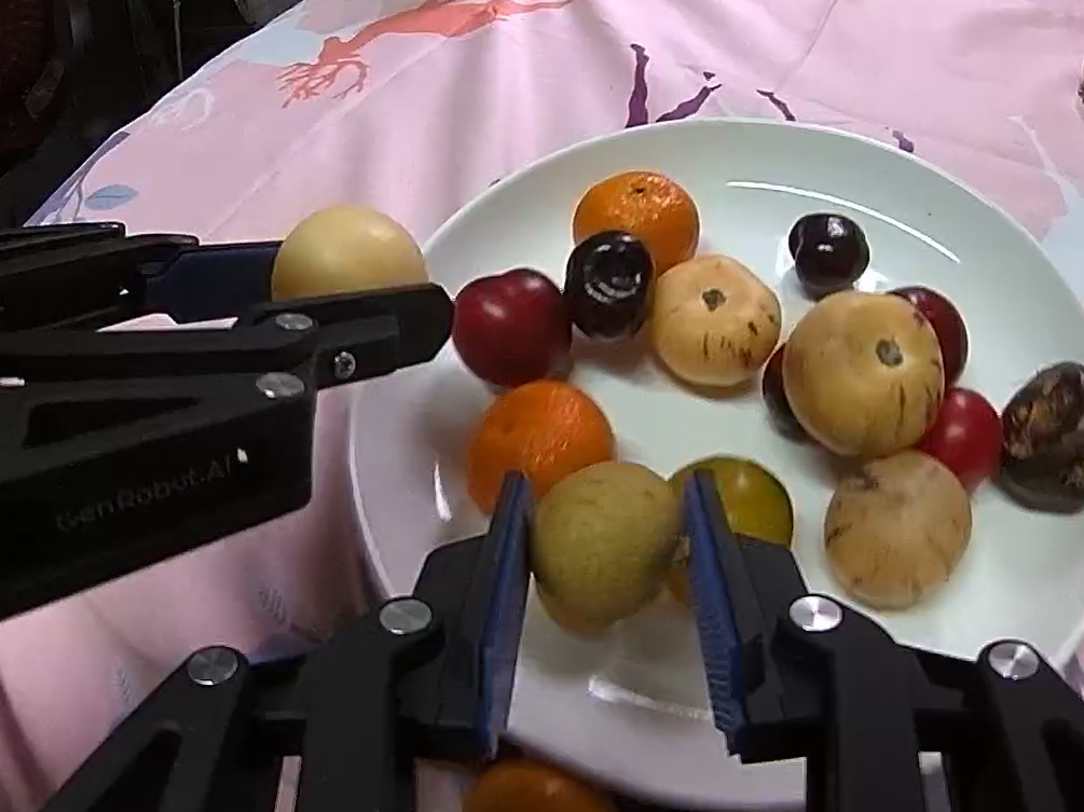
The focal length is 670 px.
**Question:** How wide should I open the fingers to get around the small brownish-yellow fruit at pixel (x=714, y=312)?
**Answer:** 0.042 m

**Question:** how wide the dark purple fruit at pixel (x=606, y=287) is?
**Answer:** 0.027 m

**Question:** In the actual world, the red fruit at pixel (x=510, y=321) is how far from the small brownish-yellow fruit at pixel (x=714, y=312)?
**Answer:** 0.064 m

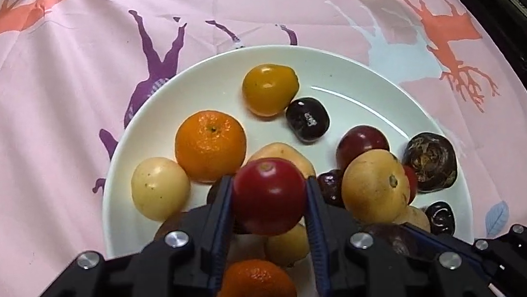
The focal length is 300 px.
**Question:** How wide should I open the fingers to get around the red fruit at pixel (x=269, y=188)?
**Answer:** 0.028 m

**Question:** In the actual world, the white plate at pixel (x=358, y=99) is how far from the pink cloth at pixel (x=19, y=99)?
**Answer:** 0.309 m

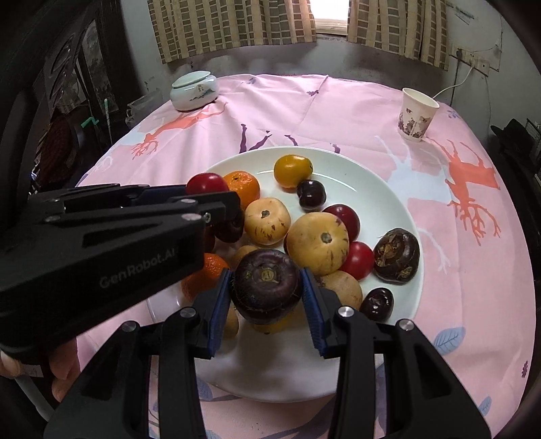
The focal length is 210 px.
**Question:** How wide should I open the fingers to get around the small tan round fruit at pixel (x=318, y=241)?
**Answer:** 0.044 m

**Question:** In the actual world, the dark fruit at pixel (x=267, y=282) is how far from the small tan round fruit at pixel (x=318, y=241)?
**Answer:** 0.050 m

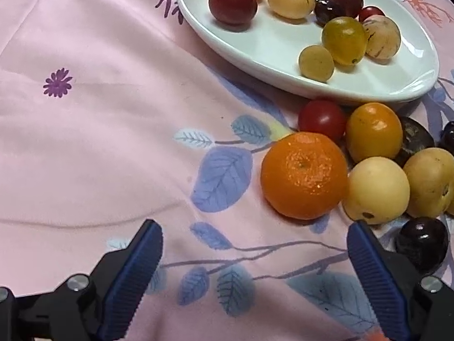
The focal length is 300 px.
**Question:** How wide should I open the fingers to get around the orange at pixel (x=303, y=178)?
**Answer:** 0.044 m

**Question:** In the actual world, the orange at pixel (x=303, y=178) is how far from the white plate at pixel (x=268, y=47)?
**Answer:** 0.136 m

